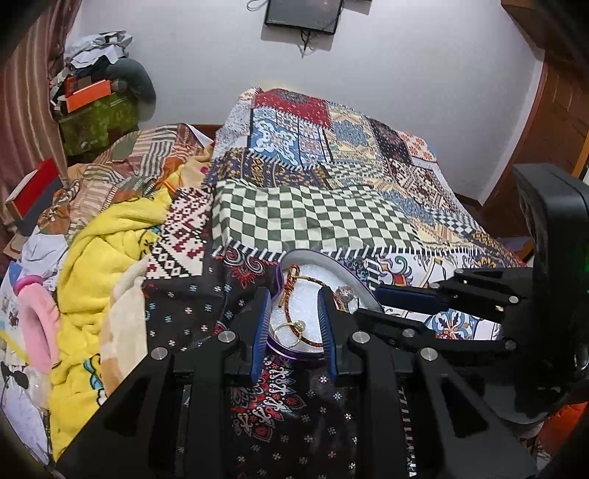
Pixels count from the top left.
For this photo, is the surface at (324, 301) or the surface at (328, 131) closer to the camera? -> surface at (324, 301)
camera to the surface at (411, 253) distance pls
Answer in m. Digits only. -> 0.244
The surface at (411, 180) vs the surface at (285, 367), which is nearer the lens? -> surface at (285, 367)
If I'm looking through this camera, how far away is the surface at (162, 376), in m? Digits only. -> 0.054
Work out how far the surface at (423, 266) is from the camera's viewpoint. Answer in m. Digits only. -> 0.232
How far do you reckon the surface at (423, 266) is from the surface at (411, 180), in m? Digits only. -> 0.460
